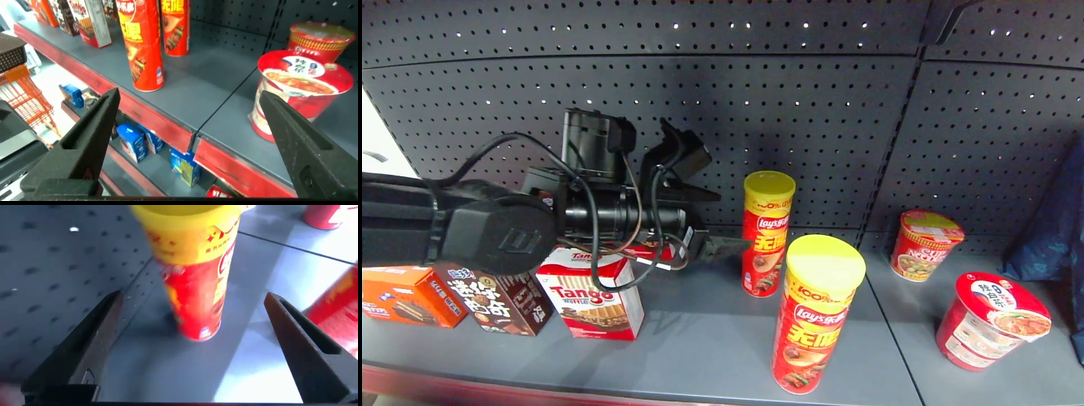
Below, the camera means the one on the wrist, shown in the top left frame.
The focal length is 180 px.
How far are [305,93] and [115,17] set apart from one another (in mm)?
670

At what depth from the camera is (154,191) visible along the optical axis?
24.62 inches

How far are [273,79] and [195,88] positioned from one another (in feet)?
0.557

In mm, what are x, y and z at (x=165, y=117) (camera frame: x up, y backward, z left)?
(-33, -316, 21)

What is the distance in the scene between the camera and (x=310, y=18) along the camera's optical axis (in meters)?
0.360

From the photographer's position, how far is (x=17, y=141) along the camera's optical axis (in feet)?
1.336

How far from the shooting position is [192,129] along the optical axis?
0.945ft

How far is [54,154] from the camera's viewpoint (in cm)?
7.1

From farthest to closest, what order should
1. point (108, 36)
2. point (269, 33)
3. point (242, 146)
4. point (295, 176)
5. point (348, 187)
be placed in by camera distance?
1. point (108, 36)
2. point (269, 33)
3. point (242, 146)
4. point (295, 176)
5. point (348, 187)

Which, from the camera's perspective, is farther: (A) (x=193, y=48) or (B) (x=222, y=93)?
(A) (x=193, y=48)

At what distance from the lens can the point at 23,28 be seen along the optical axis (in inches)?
26.02

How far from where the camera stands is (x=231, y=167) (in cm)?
25.4

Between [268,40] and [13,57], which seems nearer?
[268,40]

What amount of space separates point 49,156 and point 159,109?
10.02 inches

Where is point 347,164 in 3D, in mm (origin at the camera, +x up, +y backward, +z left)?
(-25, -69, -65)

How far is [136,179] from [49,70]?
6.647ft

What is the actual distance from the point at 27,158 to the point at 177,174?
0.412 metres

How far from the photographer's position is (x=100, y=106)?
3.91 inches

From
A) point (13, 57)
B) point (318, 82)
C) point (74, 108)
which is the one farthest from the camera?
point (74, 108)

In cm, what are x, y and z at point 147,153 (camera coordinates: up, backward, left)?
(-20.7, -69.1, 11.4)

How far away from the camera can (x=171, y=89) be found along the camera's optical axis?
1.185 feet

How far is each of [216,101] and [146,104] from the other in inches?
5.07
